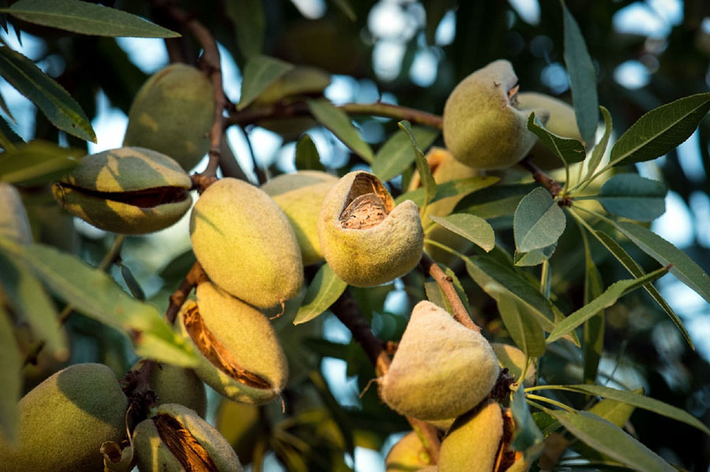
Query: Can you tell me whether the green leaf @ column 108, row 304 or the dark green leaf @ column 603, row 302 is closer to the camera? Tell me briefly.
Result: The nearer one is the green leaf.
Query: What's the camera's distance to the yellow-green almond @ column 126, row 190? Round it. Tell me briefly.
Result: It's 0.33 m away.
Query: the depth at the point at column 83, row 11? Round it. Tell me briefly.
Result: It's roughly 0.33 m from the lens.
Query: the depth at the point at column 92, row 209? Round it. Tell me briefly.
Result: About 0.33 m from the camera.
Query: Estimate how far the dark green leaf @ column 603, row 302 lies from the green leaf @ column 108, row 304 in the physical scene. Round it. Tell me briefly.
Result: About 0.14 m, straight-line.
